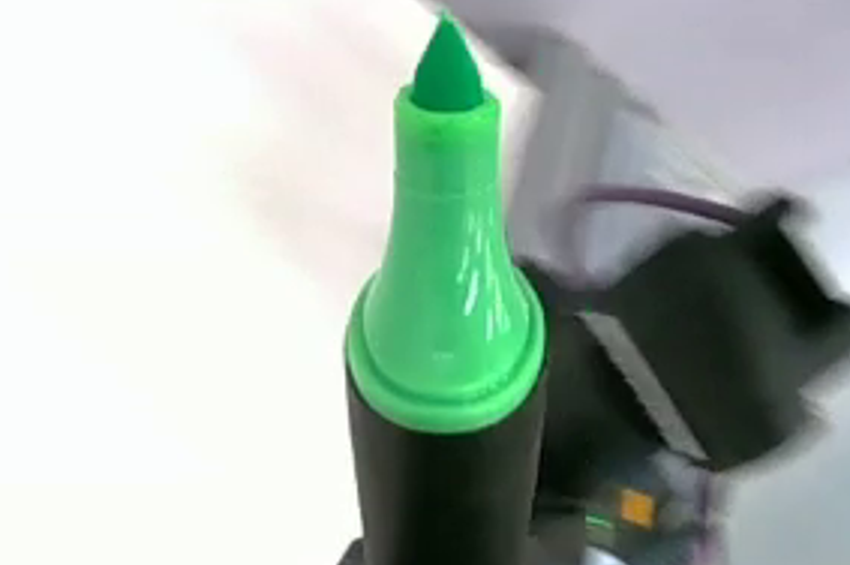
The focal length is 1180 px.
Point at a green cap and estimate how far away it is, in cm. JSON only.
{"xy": [446, 329], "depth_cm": 8.8}
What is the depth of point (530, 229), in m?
0.587
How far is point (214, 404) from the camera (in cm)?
41.2
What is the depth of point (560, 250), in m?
0.595
